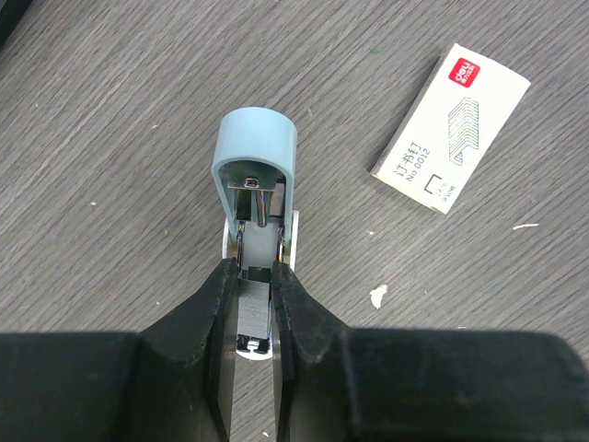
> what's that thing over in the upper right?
a small white box with a red logo
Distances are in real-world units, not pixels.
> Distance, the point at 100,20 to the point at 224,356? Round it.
15 cm
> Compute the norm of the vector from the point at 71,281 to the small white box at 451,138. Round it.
17 cm
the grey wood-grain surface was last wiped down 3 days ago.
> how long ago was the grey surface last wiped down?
it was last wiped down 3 days ago.
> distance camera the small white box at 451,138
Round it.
15 cm
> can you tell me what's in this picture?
a black gripper is over a light blue and white stapler on a grey wood-grain surface, with a small white box nearby.
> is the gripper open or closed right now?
it's mostly closed, with just a narrow gap between the fingers.
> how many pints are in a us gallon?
8 pints
